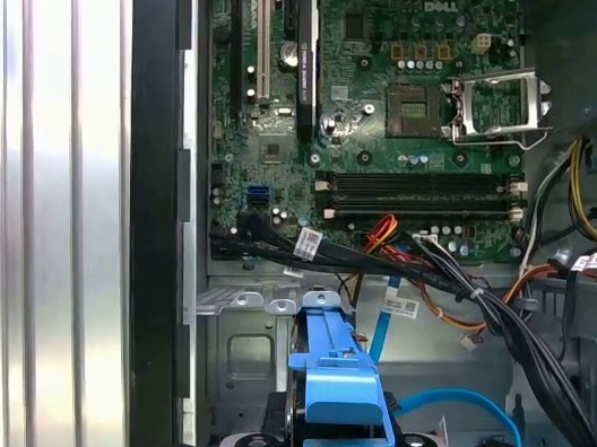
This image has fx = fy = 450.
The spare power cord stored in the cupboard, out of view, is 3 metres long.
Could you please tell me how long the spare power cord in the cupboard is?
The spare power cord is 3 metres long.
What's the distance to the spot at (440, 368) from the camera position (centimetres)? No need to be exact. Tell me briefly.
36 centimeters from the camera.
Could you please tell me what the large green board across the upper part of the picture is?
A computer motherboard
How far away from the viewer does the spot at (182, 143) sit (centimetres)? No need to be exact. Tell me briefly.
Close to 20 centimeters.
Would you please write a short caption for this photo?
A view inside an open desktop computer case, with its circuit board and bundles of cables exposed.
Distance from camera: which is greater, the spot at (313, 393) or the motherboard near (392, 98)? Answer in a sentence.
The more distant is the motherboard near (392, 98).
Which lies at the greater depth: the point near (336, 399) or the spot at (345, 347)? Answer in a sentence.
The more distant is the spot at (345, 347).
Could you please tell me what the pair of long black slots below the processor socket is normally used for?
Holding memory modules
